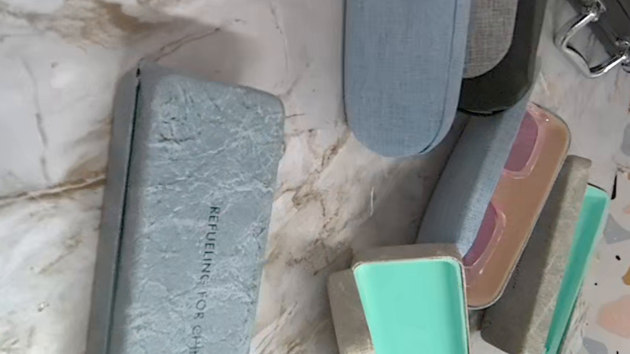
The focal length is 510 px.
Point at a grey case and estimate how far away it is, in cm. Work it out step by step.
Location: (198, 132)
Edge pixels: (96, 272), (257, 292)
Size in pixels = √((257 - 96)² + (292 - 272)²) = 162 px
Real size ≈ 6.8 cm
Distance from the camera = focal length · real size / size in pixels = 510 · 6.8 / 162 = 21.4 cm
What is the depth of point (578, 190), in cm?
40.4
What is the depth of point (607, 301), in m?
0.71
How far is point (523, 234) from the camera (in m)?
0.36
